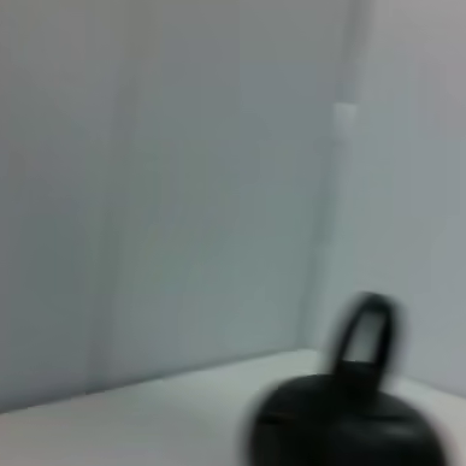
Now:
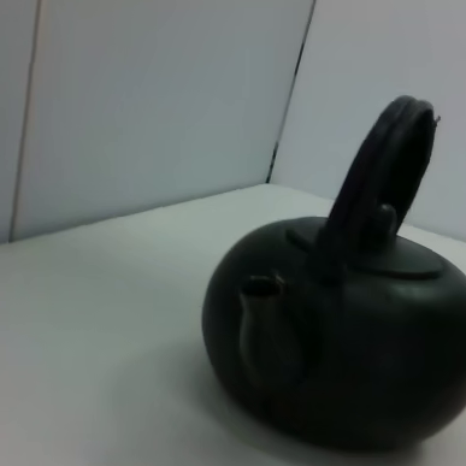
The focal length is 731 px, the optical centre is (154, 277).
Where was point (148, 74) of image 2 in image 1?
[199, 263]
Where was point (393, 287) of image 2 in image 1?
[376, 425]
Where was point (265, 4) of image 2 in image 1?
[291, 206]
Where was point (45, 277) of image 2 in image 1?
[120, 421]
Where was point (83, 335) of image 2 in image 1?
[152, 464]
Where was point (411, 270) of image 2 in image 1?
[388, 413]
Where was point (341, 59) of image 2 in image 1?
[358, 245]
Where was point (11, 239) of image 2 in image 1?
[87, 391]
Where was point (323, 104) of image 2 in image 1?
[345, 281]
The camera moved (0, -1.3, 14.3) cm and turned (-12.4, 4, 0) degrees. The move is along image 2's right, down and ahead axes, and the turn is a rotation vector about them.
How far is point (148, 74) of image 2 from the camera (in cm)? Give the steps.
Same point in image 1: (199, 263)
Lens distortion: small
With the camera's turn undone = (199, 263) rotated by (12.4, -4, 0) degrees = (148, 102)
Disparity in y = 102 - 74 = 28 px
Pixels from centre = 102 - 277 = -175 px
Depth = (focal length * move down - pixels from centre * move ahead) / disparity = (731 * (-1.3) - (-175) * 14.3) / 28 = (-950.3 - (-2502.5)) / 28 = 1552.2 / 28 = 55.4 cm
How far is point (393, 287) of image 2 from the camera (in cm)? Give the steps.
Same point in image 1: (376, 425)
Lens distortion: small
With the camera's turn undone = (376, 425) rotated by (12.4, -4, 0) degrees = (317, 264)
Disparity in x = 317 - 393 = -76 px
Pixels from centre = 317 - 154 = 163 px
Depth = (focal length * move right - pixels from centre * move ahead) / disparity = (731 * 0 - 163 * 14.3) / (-76) = (0 - 2330.9) / (-76) = -2330.9 / (-76) = 30.7 cm
